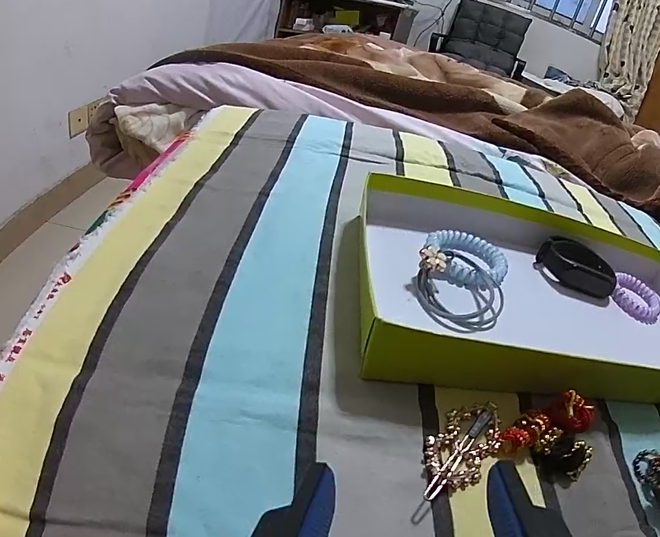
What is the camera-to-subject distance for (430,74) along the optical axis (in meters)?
1.139

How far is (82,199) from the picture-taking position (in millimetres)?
1282

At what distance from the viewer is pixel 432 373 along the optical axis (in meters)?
0.176

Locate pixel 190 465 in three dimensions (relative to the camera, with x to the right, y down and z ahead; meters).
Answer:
(-0.054, 0.068, 0.137)

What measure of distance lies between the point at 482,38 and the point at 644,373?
262.0cm

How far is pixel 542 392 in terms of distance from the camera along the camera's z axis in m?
0.182

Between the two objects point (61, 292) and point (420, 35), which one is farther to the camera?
point (420, 35)

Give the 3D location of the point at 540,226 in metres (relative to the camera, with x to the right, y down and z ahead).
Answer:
(0.156, -0.038, 0.293)

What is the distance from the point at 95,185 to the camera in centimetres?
136.2

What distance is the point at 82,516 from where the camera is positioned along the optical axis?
113 mm

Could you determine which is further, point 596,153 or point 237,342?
point 596,153

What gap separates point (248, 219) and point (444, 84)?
2.265 ft

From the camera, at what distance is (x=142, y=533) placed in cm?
11.3

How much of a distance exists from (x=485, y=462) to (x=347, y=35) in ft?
5.163

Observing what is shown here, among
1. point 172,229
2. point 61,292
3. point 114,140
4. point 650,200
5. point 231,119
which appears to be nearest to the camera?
point 61,292

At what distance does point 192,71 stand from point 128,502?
679 mm

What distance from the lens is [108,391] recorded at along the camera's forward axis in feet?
0.515
